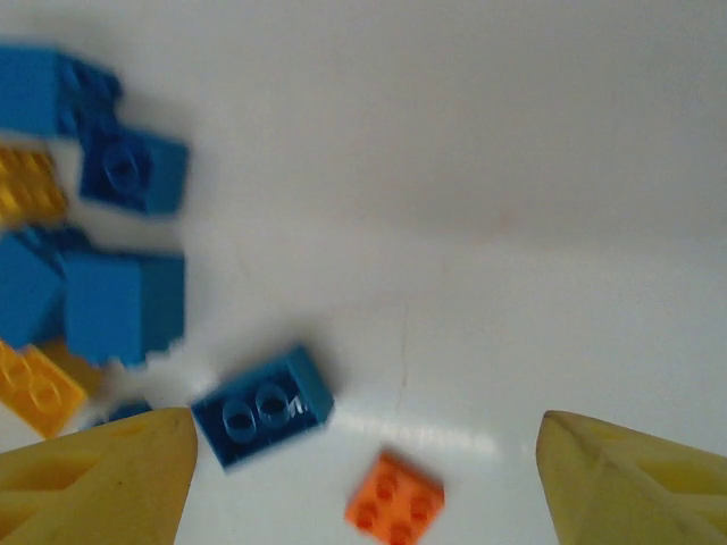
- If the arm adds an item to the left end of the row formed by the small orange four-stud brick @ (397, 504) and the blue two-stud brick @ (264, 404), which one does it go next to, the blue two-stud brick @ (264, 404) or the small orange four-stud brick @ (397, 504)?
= the blue two-stud brick
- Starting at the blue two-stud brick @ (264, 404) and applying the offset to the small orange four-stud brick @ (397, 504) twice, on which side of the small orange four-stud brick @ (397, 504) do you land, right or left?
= right
